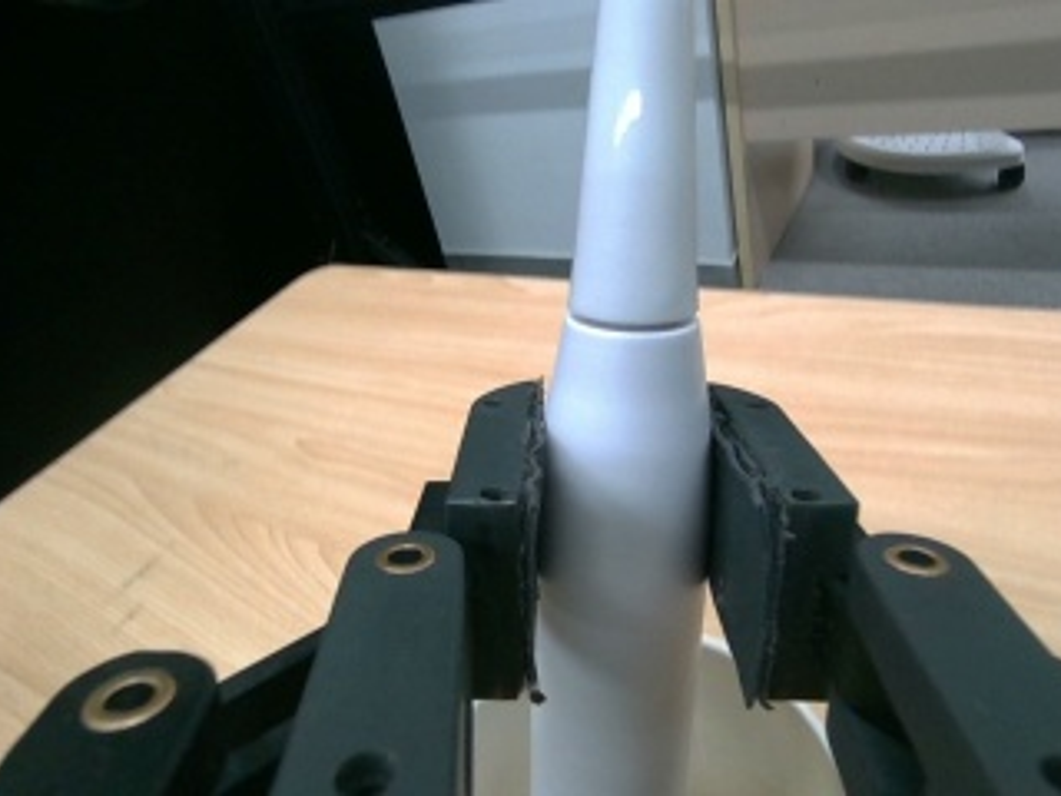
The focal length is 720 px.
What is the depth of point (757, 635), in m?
0.079
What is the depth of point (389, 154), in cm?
149.2
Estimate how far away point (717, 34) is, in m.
1.218
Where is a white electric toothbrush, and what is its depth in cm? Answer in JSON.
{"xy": [624, 402], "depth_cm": 8.8}
